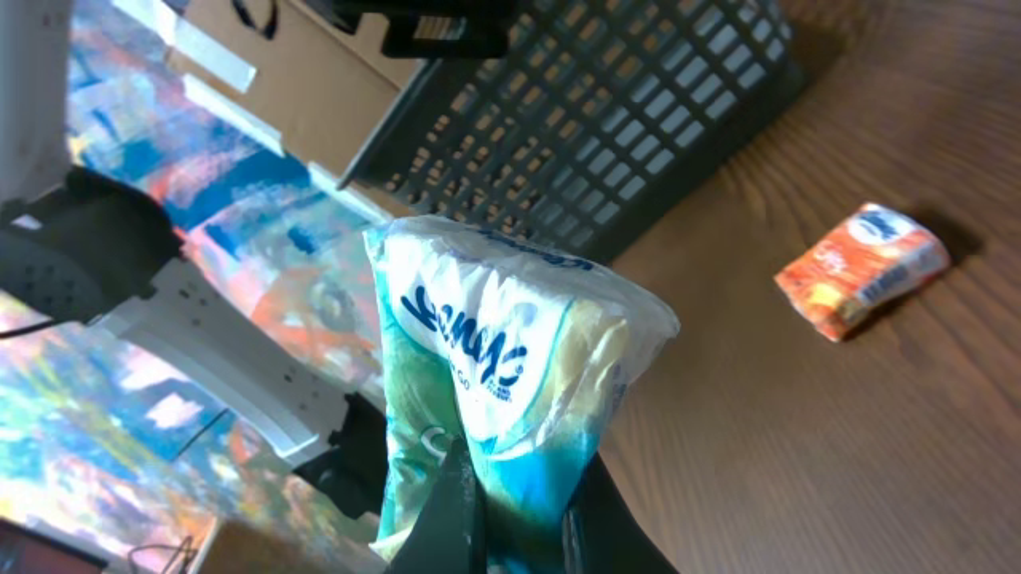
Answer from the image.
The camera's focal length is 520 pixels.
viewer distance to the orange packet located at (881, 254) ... 28.1 cm
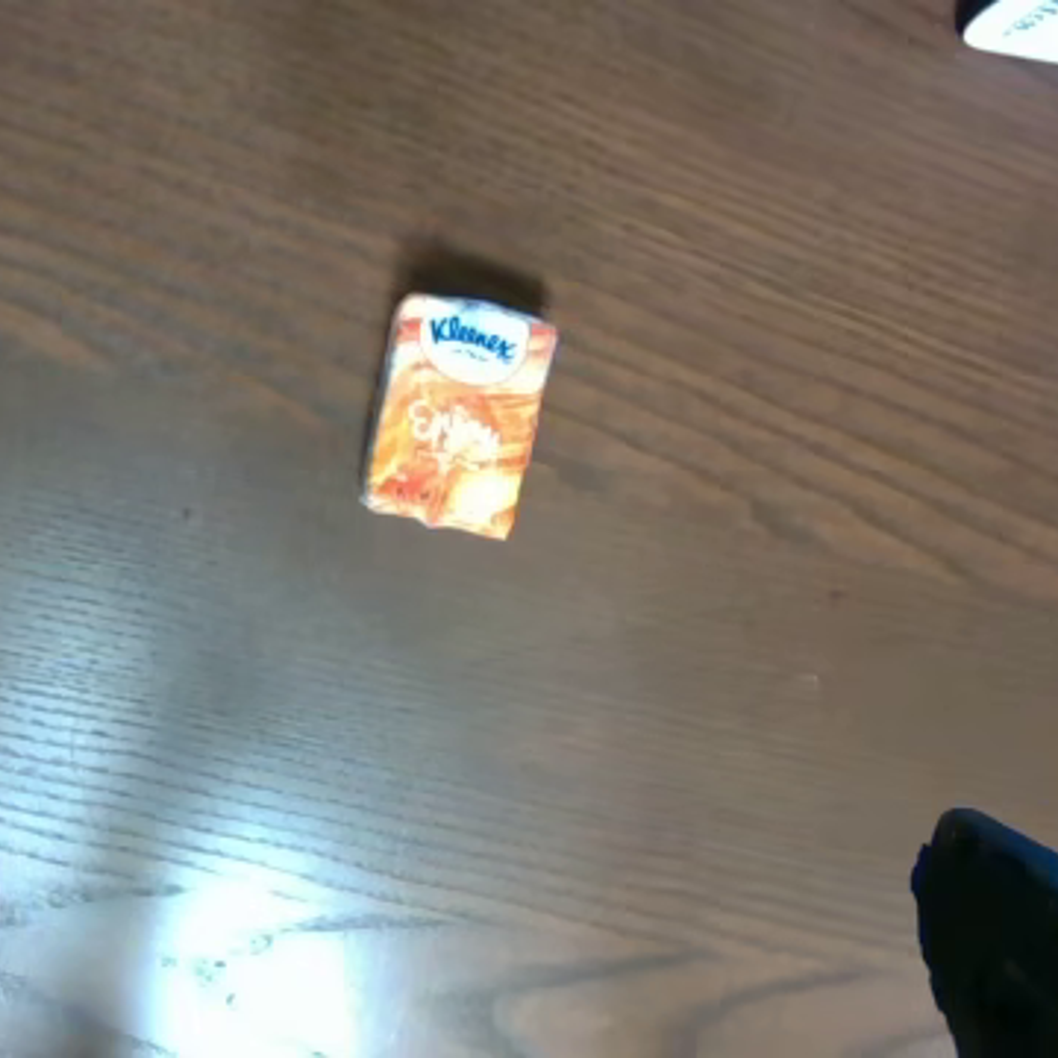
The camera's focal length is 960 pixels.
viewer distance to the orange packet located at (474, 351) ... 31.1 cm
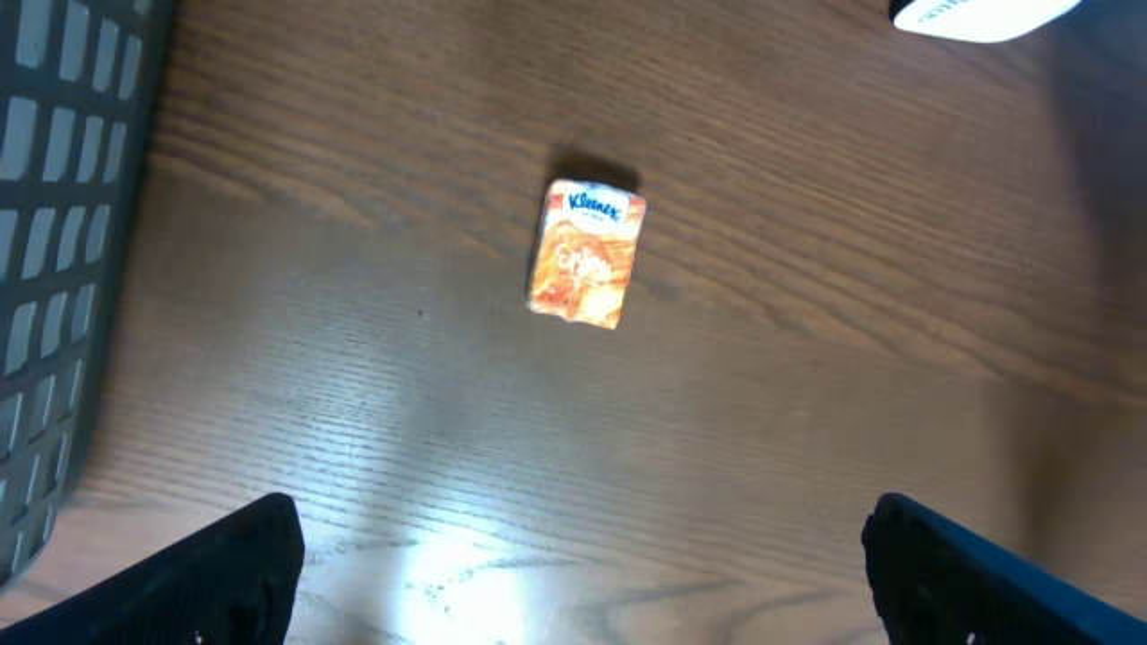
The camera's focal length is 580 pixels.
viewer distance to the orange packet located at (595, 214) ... 31.1 cm
